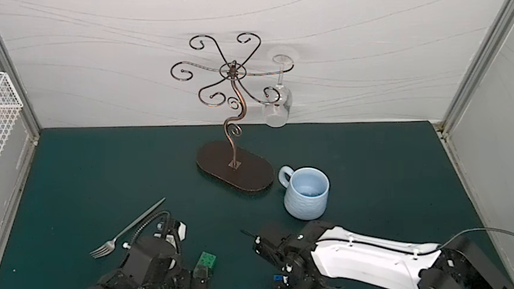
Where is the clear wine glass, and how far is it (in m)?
(274, 104), 1.005 m
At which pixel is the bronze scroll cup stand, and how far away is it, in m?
(227, 166), 1.130 m
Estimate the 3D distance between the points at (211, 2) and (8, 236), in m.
0.715
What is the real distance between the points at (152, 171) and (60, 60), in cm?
36.2
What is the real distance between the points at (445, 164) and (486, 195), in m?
0.126
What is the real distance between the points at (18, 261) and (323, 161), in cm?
80.4
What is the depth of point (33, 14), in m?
1.009
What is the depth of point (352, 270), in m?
0.608
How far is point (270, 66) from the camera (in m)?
0.910
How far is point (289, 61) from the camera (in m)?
0.915
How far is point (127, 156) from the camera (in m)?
1.153
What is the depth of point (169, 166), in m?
1.155
